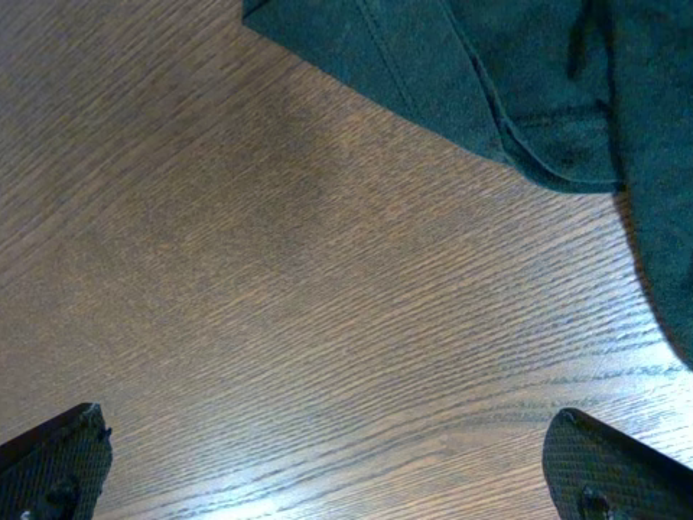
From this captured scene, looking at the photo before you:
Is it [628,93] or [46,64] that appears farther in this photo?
[46,64]

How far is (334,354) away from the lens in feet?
0.669

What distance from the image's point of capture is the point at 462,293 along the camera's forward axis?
18.6 cm

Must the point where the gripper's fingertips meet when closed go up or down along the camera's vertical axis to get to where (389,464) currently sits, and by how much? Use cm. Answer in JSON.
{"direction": "down", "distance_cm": 5.8}

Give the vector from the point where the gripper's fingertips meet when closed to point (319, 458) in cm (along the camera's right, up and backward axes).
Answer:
(-0.8, -5.8, -12.4)

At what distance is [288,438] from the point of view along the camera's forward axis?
22.0 centimetres

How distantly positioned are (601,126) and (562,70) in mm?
23

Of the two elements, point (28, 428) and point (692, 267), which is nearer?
point (692, 267)

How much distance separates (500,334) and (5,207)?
0.771 ft

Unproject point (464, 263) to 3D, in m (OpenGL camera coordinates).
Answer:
(0.045, -0.001, -0.183)

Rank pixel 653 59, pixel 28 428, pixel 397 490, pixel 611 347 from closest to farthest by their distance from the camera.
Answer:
pixel 653 59 → pixel 611 347 → pixel 397 490 → pixel 28 428

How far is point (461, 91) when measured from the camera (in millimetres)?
162

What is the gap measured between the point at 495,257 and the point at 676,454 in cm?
10.5

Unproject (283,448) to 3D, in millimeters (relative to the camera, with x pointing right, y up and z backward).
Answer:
(-30, -90, -222)

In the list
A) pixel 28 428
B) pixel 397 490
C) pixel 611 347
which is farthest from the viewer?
pixel 28 428

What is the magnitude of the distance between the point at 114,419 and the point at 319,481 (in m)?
0.111

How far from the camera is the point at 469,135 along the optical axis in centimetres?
16.7

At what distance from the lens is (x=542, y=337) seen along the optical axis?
0.605 ft

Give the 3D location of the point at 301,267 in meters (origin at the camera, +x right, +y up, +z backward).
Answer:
(-0.019, -0.003, -0.196)

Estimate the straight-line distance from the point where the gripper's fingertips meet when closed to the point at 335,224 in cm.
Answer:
10.6

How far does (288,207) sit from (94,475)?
0.404 ft

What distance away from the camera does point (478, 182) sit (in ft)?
0.572

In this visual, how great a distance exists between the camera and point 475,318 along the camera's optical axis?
0.187m

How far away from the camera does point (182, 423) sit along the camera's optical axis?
230 mm

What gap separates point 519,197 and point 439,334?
6.2cm

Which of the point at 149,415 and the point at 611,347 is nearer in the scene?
the point at 611,347

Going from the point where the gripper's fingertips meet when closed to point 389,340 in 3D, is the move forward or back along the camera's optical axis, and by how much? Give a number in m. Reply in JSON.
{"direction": "forward", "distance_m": 0.102}
